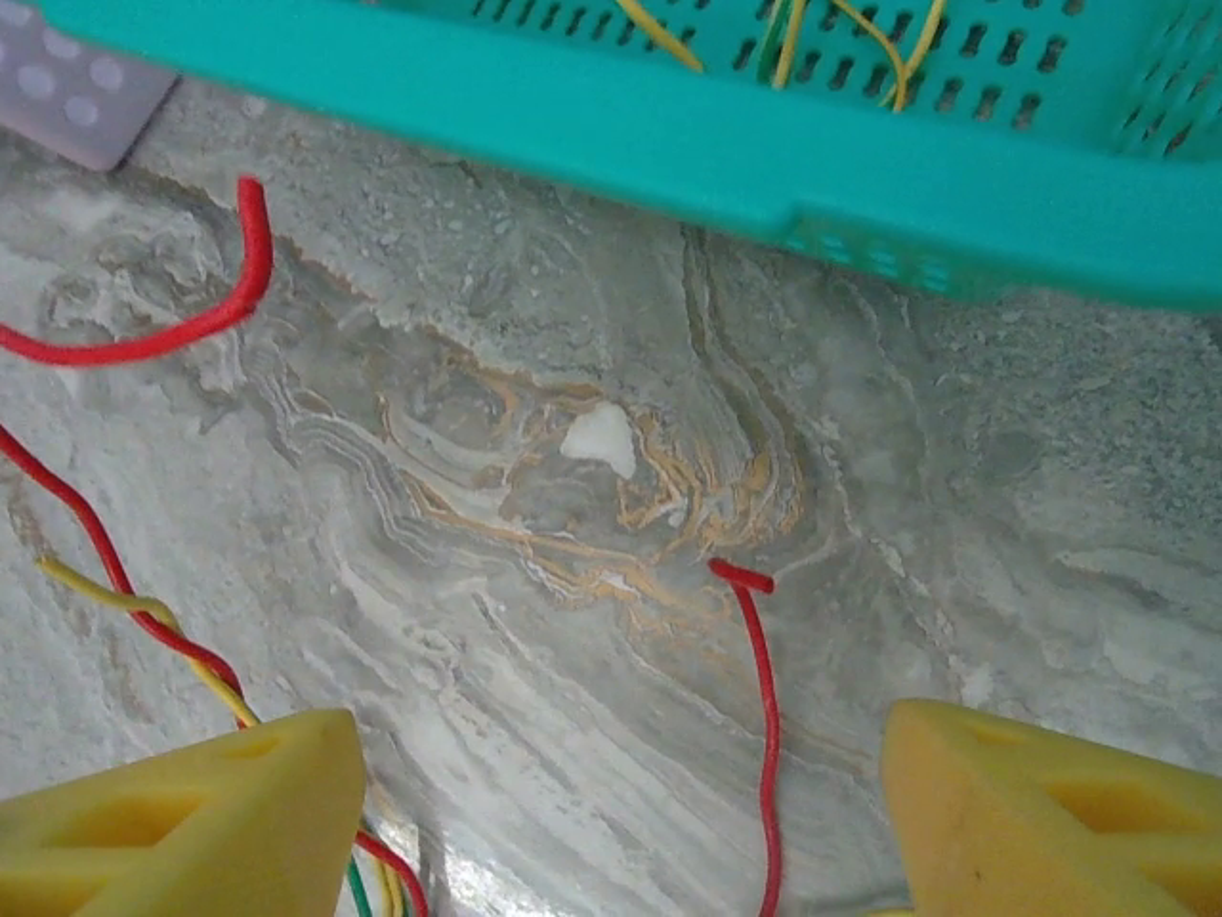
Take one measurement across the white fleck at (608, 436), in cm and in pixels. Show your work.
Physical span ~ 1.7 cm
Endpoints: (573, 424), (632, 445)
Span in pixels = sqrt((632 - 573)**2 + (445 - 424)**2) = 63 px
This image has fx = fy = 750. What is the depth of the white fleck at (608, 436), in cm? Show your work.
Distance = focal length * physical span / span in pixels = 750 * 1.7 / 63 = 20.2 cm
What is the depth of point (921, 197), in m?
0.075
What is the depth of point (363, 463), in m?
0.217
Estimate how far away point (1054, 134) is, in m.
0.169
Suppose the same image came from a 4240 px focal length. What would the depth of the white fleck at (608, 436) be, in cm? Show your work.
Distance = focal length * physical span / span in pixels = 4240 * 1.7 / 63 = 114.4 cm
